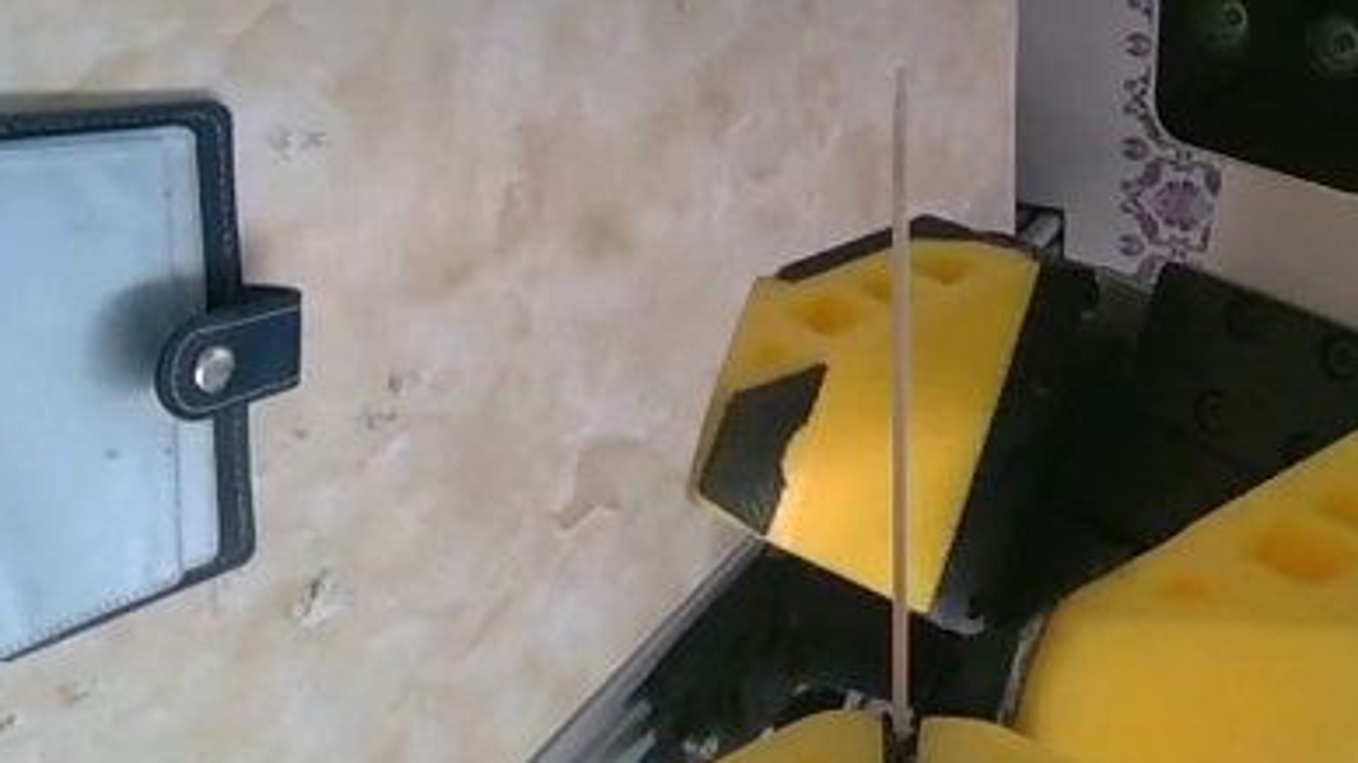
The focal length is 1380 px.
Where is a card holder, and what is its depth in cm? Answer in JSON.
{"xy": [40, 348], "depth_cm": 25.4}
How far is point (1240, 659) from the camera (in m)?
0.129
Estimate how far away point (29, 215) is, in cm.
24.8
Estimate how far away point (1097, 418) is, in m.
0.221
